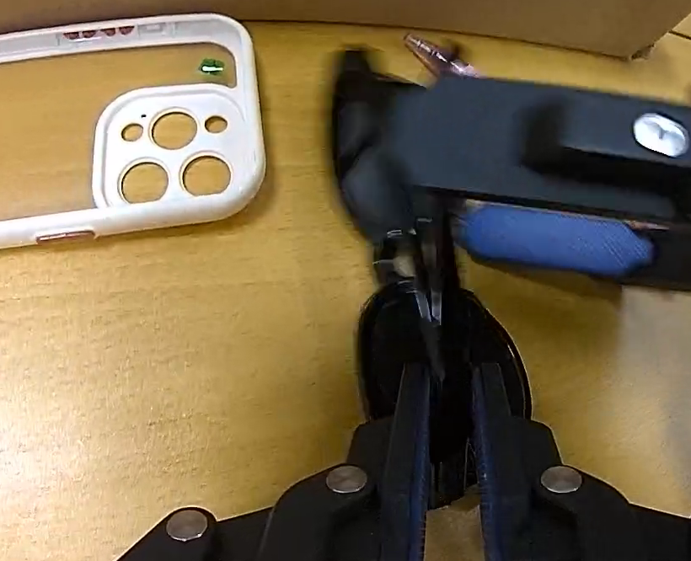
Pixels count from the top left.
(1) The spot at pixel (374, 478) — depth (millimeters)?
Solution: Approximately 81 mm
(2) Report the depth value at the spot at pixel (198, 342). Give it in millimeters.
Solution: Approximately 142 mm
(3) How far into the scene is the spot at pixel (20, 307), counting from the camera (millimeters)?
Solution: Approximately 131 mm
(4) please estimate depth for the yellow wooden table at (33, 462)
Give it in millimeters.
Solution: Approximately 118 mm
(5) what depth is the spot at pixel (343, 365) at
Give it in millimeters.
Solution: Approximately 149 mm
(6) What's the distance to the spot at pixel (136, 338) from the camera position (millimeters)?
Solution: Approximately 138 mm
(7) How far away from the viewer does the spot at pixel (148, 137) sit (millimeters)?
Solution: Approximately 152 mm
